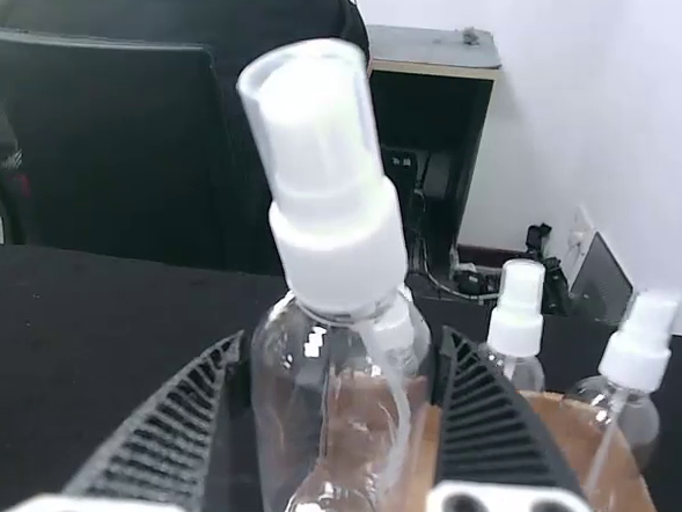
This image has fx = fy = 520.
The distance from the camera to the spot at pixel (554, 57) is 120.6 centimetres.
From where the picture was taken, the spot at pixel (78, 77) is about 56.9 centimetres away.
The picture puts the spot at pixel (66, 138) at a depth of 62.6 centimetres.
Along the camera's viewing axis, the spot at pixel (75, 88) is 57.9 centimetres out.
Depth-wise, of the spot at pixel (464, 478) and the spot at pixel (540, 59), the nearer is the spot at pixel (464, 478).
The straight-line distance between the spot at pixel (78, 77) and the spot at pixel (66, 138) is 9.0 centimetres.
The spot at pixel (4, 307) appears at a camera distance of 37.8 centimetres.
